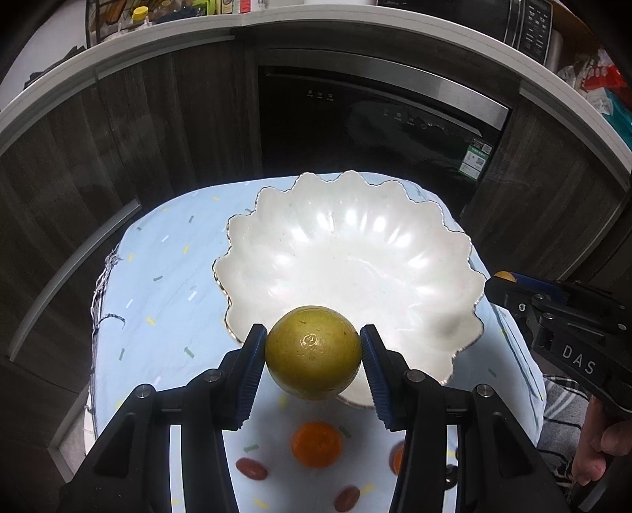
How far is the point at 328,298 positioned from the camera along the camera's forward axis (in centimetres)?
26.9

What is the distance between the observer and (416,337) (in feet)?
0.774

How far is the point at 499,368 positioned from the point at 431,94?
0.459 m

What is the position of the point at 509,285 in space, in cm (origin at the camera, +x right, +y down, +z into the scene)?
(12.8, 1.1, 12.0)

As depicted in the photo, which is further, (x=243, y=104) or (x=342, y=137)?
(x=243, y=104)

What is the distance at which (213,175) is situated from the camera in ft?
2.065

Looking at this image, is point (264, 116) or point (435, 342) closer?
point (435, 342)

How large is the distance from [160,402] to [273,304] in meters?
0.195

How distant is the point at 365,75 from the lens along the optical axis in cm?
36.1

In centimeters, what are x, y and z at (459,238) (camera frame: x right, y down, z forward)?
(18.0, -3.7, 25.6)

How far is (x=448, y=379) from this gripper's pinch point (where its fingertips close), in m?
0.121

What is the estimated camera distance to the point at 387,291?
0.278 m

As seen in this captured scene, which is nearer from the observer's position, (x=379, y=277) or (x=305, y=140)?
(x=379, y=277)

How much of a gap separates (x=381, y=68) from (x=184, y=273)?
0.495 meters

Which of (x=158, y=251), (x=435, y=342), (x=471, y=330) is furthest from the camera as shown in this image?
(x=158, y=251)

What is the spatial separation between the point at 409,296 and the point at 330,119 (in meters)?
0.446

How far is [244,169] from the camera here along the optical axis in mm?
725

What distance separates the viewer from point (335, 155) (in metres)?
0.557

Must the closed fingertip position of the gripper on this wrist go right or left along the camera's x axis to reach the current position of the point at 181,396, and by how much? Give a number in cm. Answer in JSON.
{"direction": "left", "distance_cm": 4.4}

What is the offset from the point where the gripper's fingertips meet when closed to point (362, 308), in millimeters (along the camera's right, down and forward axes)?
(55, 10, 133)

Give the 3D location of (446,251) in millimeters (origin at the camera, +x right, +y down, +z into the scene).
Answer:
(167, -22, 269)

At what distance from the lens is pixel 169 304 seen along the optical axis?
0.838 ft

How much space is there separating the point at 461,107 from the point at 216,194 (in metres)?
0.469

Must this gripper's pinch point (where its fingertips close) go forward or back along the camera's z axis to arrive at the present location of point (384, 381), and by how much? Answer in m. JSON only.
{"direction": "back", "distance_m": 0.059}

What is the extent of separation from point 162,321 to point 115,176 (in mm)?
387

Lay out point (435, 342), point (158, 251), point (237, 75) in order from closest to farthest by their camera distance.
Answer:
point (435, 342)
point (158, 251)
point (237, 75)

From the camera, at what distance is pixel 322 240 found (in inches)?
12.50
